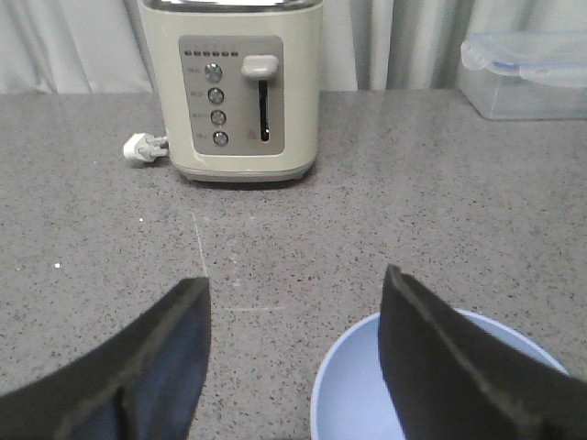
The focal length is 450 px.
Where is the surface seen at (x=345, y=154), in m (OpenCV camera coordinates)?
(0.057, -0.051, 0.505)

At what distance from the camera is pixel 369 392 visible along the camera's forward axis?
25.9cm

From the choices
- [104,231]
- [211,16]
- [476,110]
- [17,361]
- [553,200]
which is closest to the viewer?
[17,361]

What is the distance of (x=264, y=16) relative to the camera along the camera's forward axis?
13.59 inches

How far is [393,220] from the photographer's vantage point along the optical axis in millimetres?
411

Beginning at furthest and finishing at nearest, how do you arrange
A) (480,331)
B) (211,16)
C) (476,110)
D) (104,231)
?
(476,110) → (104,231) → (211,16) → (480,331)

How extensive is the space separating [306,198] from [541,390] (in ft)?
1.23

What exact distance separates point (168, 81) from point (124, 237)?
14.0 cm

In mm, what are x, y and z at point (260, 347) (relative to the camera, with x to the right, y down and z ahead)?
(-22, 100, 303)

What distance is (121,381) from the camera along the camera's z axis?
0.07 m

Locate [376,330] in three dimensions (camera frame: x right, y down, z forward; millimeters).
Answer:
(47, 74, 255)

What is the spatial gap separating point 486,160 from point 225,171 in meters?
0.28

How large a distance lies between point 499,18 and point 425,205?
1.145ft

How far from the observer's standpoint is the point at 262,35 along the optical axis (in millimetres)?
352

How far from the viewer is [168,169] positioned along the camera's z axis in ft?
1.58

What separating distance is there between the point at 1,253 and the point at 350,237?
29.4 cm

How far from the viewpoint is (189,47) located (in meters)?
0.36

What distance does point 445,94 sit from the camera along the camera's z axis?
0.64 meters

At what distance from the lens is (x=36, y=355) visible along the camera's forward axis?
30.0 cm

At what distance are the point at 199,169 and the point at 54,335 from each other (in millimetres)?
185

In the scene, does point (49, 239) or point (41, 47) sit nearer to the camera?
point (49, 239)

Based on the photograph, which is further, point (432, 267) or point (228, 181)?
point (228, 181)

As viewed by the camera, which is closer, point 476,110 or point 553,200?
point 553,200
